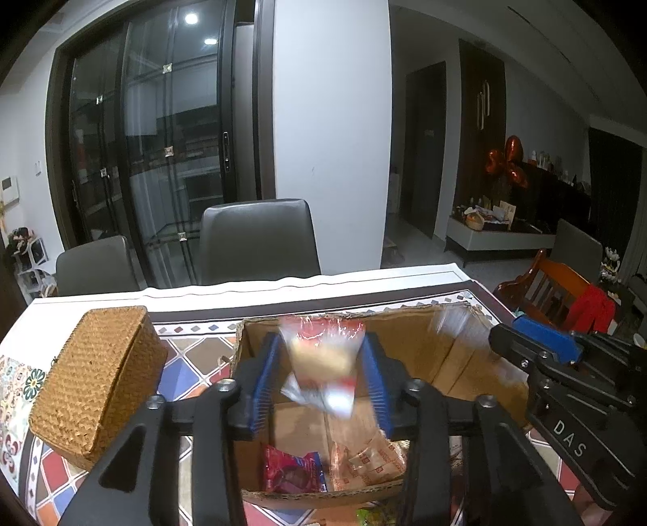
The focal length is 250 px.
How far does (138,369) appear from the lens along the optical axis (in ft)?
0.83

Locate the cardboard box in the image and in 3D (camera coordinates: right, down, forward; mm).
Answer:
[425, 356], at (123, 95, 262)

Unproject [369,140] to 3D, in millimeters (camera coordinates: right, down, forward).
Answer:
(251, -685, 1118)

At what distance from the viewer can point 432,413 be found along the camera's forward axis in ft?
0.20

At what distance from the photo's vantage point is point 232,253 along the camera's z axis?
0.78m

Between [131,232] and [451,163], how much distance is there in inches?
110.49

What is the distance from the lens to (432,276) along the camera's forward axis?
1.898ft

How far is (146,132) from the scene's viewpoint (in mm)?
965

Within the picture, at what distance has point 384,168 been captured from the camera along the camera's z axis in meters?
1.20

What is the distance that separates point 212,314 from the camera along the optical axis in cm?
45.2

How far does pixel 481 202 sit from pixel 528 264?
969 mm

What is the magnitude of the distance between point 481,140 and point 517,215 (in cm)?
99.9

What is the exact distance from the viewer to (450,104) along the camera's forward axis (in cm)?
183.6

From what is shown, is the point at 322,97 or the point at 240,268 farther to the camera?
the point at 322,97

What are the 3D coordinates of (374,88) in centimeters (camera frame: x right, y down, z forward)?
(27.2, -94.0, 97.0)

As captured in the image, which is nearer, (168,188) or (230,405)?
(230,405)

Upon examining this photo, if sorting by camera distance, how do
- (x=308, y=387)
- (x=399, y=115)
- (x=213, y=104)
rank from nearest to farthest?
(x=308, y=387)
(x=213, y=104)
(x=399, y=115)

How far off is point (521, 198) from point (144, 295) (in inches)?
128.51
